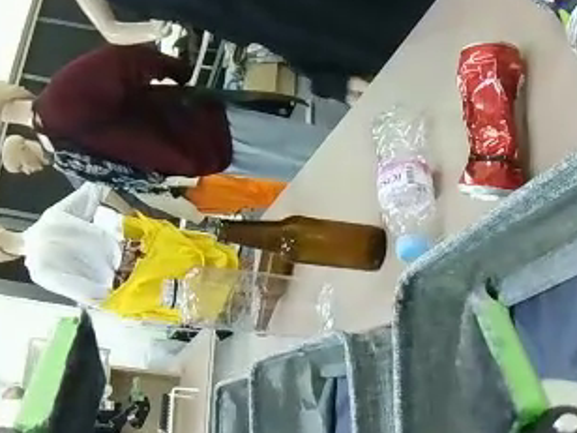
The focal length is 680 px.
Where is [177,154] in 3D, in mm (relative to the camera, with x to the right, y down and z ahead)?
(-400, -219, 2409)

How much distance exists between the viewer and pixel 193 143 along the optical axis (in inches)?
95.05

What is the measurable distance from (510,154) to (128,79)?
6.419 feet

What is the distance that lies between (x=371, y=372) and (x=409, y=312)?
0.292 feet

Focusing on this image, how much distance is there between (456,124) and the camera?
64.3 cm

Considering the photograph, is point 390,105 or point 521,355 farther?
point 390,105

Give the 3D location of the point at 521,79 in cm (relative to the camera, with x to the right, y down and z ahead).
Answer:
(19.2, -10.9, 52.6)

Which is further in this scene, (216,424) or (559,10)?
(216,424)

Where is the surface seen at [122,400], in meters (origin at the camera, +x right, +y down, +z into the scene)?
(-0.687, 0.782, 2.737)

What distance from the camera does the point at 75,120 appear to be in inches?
89.55

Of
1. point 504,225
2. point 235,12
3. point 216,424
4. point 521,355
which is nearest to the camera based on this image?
point 521,355

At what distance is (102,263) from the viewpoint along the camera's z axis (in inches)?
106.98

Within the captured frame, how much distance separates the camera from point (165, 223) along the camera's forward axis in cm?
289.8

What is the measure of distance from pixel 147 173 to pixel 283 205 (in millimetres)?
1355

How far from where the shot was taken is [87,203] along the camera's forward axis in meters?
2.893

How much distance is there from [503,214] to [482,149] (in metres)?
0.129

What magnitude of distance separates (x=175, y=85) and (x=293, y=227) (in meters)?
1.730

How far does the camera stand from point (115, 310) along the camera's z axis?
106.85 inches

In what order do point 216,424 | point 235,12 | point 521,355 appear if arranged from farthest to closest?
point 216,424 → point 235,12 → point 521,355

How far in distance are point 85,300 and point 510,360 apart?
2.778 m

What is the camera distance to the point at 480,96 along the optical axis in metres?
0.524

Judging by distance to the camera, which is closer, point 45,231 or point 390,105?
point 390,105

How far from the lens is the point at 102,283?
270.3 centimetres
